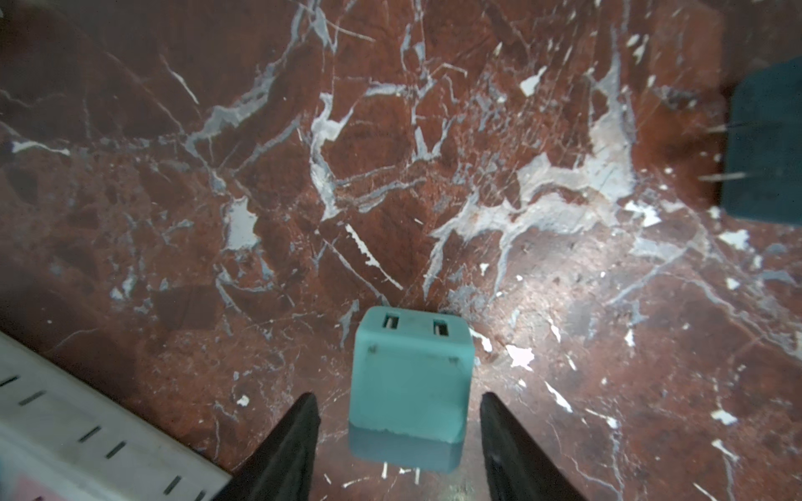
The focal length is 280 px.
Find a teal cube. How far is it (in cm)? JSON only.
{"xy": [413, 348], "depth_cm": 9.1}
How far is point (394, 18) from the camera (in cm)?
9.5
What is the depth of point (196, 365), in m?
0.13
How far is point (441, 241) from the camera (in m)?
0.11
